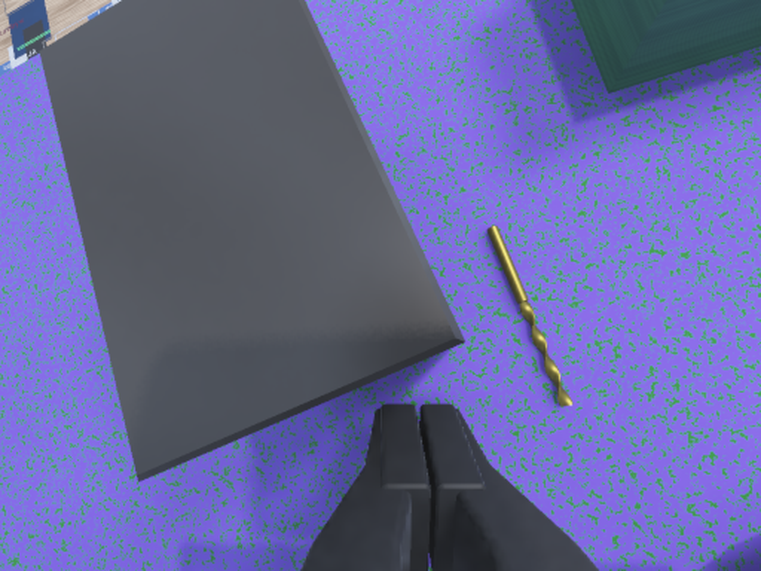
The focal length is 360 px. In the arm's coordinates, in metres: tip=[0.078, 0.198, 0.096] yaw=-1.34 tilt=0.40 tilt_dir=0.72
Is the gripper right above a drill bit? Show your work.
Drill bit: pixel (526, 311)
Spot straight below the gripper: (419, 433)
Offset right in the image ≈ 0.032 m
Offset up in the image ≈ 0.037 m
Image right, in the arm's axes = (cos(yaw), sin(yaw)) = (cos(-1.34), sin(-1.34)) = (0.229, -0.973)
Image up, in the arm's axes = (-sin(yaw), cos(yaw)) = (0.973, 0.229)
Move = offset right × image right + offset up × image up = 0.032 × (0.229, -0.973) + 0.037 × (0.973, 0.229) = (0.043, -0.023) m
Goal = tip + move = (0.078, 0.198) + (0.043, -0.023) = (0.121, 0.175) m
Length of the move = √(0.043² + (-0.023)²) = 0.049 m
Lined up (within 0.02 m)? 0.049 ≥ 0.02, so no
